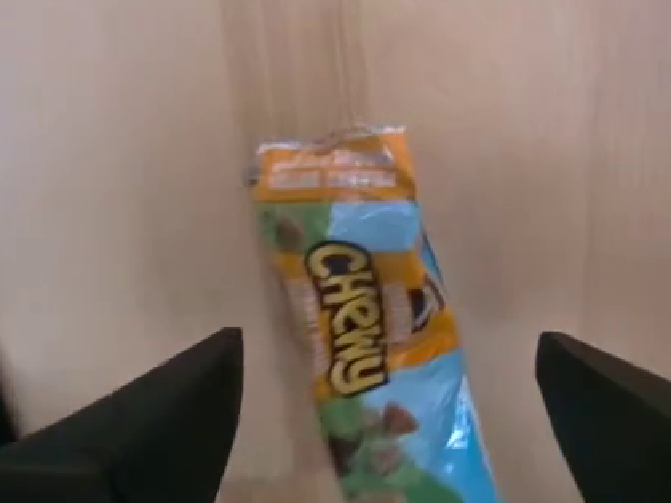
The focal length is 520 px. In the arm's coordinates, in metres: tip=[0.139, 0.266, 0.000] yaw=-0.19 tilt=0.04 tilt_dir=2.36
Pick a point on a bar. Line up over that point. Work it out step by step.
Bar: pixel (373, 380)
Going straight down, the gripper lands at: (397, 355)
Error right in the picture ~ -0.005 m
Error up in the picture ~ -0.001 m
Picture right, in the arm's axes = (cos(yaw), sin(yaw)) = (cos(-0.19), sin(-0.19)) = (0.982, -0.189)
Picture up, in the arm's axes = (-sin(yaw), cos(yaw)) = (0.189, 0.982)
Move = error right * picture right + error up * picture up = -0.005 * (0.982, -0.189) + (-0.001) * (0.189, 0.982) = (-0.005, 0.000) m
Goal = tip + move = (0.139, 0.266) + (-0.005, 0.000) = (0.134, 0.266) m
Distance to move = sqrt((-0.005)**2 + 0.000**2) = 0.005 m
Lined up before moving (within 0.02 m)? 0.005 < 0.02, so yes
